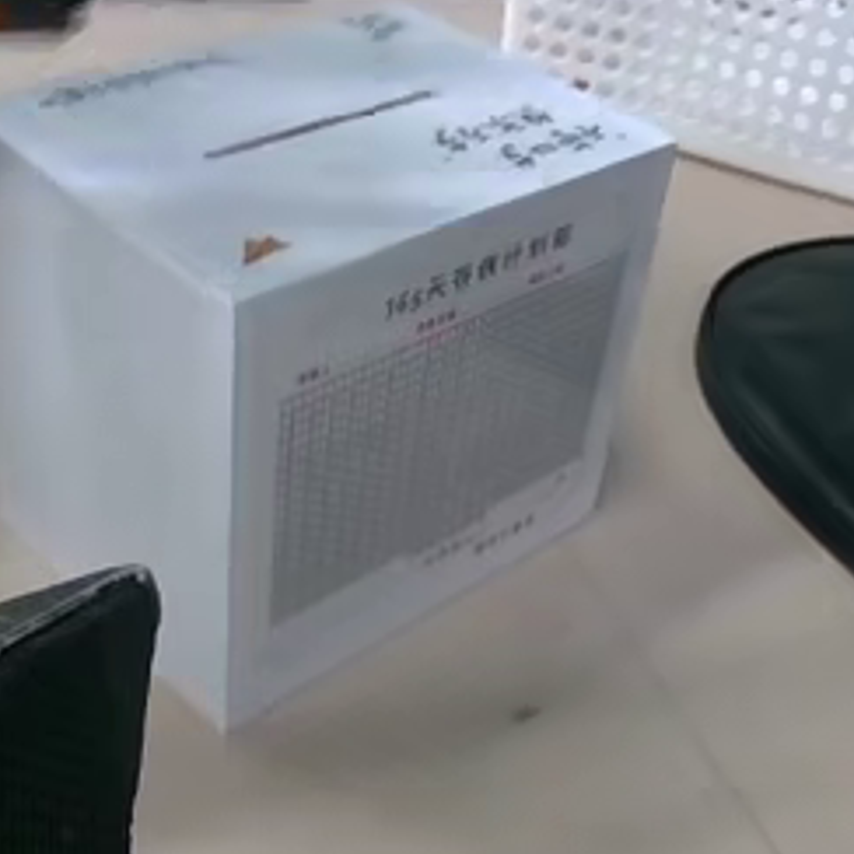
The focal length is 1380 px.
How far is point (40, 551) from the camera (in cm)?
42.9
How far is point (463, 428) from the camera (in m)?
0.39
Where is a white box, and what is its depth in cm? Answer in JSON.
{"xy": [299, 337], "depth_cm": 32.1}
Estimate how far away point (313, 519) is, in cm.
36.5
